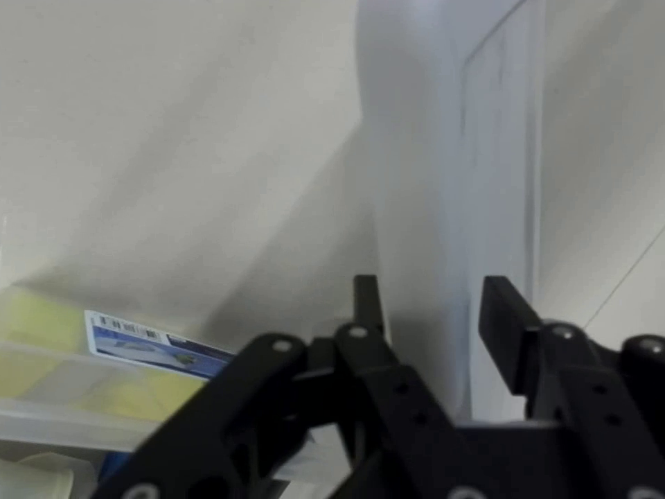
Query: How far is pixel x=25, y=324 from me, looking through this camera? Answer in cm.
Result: 18.5 centimeters or so.
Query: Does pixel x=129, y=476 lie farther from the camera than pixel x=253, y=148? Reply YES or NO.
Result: NO
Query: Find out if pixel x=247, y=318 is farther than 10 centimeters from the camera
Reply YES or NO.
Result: YES
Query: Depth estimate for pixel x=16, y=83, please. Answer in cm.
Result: The camera is 17.8 centimeters from pixel x=16, y=83.
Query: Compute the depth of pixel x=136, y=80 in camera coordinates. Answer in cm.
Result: Roughly 19.4 centimeters from the viewpoint.
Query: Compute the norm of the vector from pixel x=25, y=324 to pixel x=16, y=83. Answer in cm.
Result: Roughly 8.5 centimeters.
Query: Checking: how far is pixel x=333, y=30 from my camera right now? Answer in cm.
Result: It's roughly 22.0 centimeters from the lens.
